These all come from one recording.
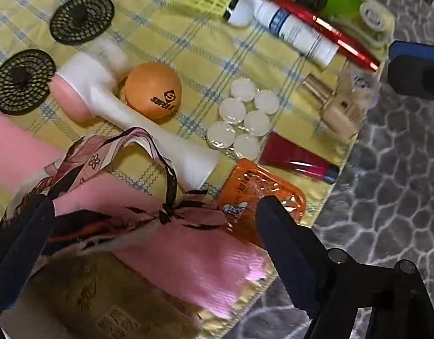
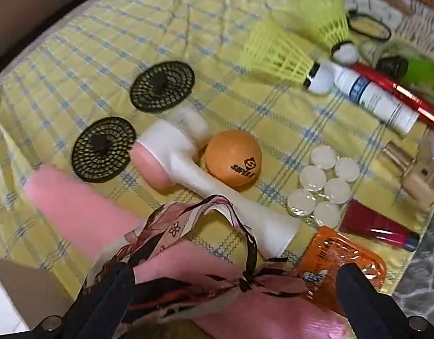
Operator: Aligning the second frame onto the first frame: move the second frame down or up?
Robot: up
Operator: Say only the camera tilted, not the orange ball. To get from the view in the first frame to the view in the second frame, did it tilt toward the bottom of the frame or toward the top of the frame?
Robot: toward the top of the frame
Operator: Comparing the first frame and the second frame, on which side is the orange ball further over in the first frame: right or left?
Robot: left
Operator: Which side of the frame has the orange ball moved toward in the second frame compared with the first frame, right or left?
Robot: right
